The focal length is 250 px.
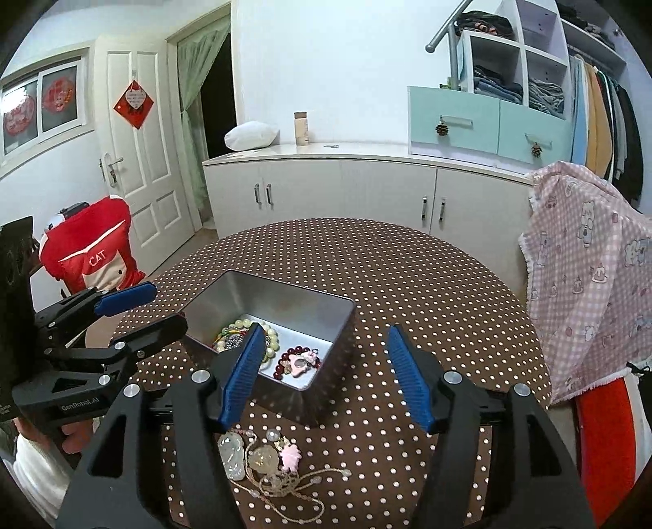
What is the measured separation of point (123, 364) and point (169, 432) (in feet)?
0.407

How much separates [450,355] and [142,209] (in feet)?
6.783

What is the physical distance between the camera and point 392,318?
27.1cm

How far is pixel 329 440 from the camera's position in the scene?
16.3 centimetres

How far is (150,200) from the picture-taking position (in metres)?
1.590

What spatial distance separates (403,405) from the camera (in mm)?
183

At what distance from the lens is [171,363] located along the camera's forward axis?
223mm

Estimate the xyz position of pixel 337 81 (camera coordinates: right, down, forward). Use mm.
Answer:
(66, -1000, 1105)

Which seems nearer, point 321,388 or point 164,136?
point 321,388

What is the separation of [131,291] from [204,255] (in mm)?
265

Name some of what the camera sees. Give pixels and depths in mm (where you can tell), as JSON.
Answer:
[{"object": "pink checked cloth", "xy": [587, 284]}, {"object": "tin", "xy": [285, 292], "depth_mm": 234}, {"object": "jade pendant", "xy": [232, 452], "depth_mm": 144}, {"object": "red chair cover", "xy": [94, 252]}, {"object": "cord necklace", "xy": [285, 484]}, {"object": "pink charm", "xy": [291, 454], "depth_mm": 148}]

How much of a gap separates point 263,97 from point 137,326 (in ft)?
5.048

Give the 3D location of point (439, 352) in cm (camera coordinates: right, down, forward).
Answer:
(11.5, 8.7, 22.5)

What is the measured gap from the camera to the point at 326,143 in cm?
124.4

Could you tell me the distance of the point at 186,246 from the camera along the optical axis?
2001mm

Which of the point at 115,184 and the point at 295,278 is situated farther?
the point at 115,184

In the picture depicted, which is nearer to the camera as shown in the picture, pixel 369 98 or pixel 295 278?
pixel 295 278

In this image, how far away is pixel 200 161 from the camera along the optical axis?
6.720 feet
